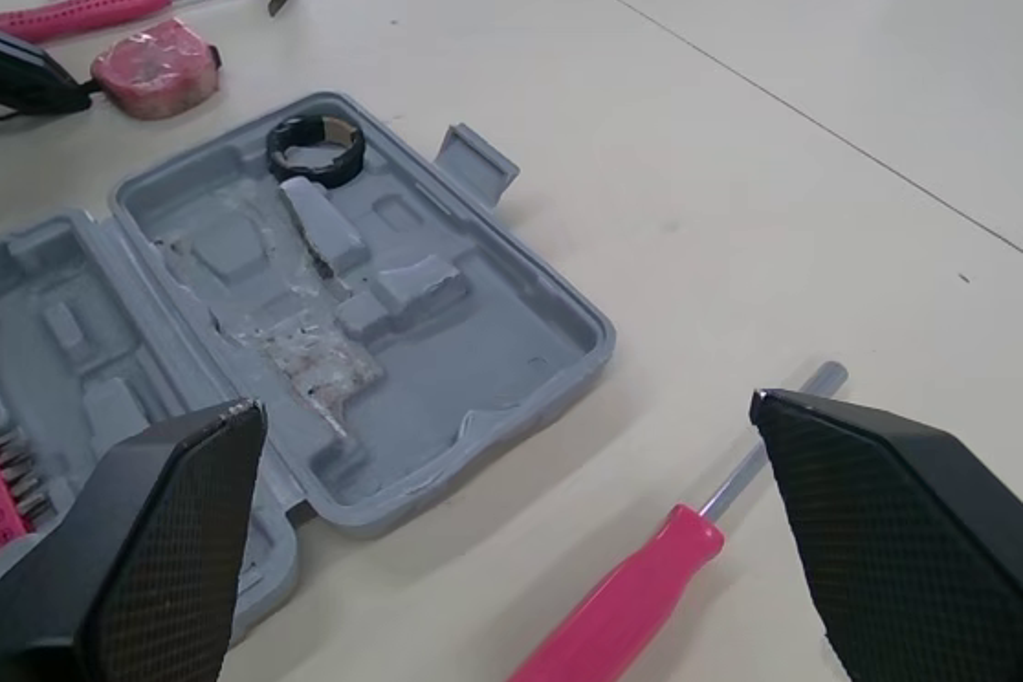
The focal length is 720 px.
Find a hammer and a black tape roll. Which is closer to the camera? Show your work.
Hammer: at (112, 8), depth ~ 41.6 cm
Black tape roll: at (299, 129), depth ~ 33.3 cm
Comparison: 33.3 < 41.6
Answer: black tape roll
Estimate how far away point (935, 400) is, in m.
0.252
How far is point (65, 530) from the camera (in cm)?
6.6
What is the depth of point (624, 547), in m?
0.224
